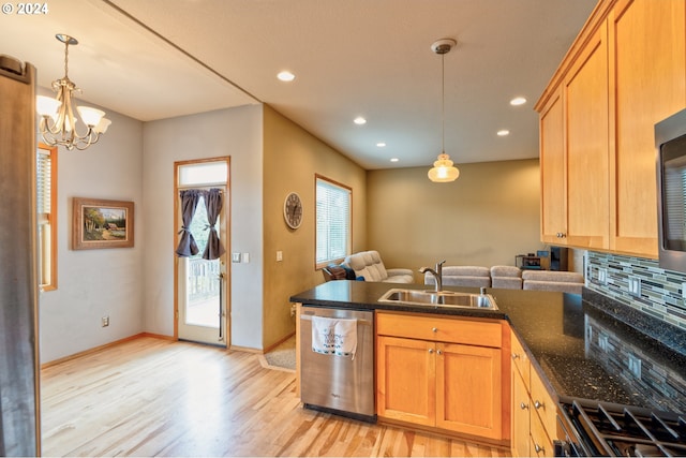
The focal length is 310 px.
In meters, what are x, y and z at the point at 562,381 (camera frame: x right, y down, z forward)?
(0.75, 0.52, 1.07)

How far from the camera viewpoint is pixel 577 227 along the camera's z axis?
64.7 inches

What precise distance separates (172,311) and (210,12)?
346 cm

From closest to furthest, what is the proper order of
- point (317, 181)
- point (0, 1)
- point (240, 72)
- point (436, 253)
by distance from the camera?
point (0, 1) → point (240, 72) → point (317, 181) → point (436, 253)

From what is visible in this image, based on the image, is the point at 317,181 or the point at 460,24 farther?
the point at 317,181

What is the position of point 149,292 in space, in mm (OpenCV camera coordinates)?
(-2584, 845, 4176)

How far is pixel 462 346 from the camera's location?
197 cm

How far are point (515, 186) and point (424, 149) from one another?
2.41m

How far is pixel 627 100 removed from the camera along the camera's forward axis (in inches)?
47.2

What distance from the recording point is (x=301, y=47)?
8.17ft

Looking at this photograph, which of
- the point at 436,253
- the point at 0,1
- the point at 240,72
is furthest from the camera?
the point at 436,253

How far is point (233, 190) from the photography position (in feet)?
12.3

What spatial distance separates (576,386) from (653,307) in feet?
2.89

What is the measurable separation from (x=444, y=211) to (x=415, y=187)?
2.85 ft

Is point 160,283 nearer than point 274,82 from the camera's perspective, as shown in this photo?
No

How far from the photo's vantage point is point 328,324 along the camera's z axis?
87.7 inches

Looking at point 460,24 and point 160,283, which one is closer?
point 460,24

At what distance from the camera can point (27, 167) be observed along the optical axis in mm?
887

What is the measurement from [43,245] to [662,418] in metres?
4.65

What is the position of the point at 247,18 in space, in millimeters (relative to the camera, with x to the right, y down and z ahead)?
(-660, -1445, 2150)

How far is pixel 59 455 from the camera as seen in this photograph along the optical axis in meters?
1.96

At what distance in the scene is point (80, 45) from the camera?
2482 millimetres

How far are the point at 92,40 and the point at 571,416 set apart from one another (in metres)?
3.61
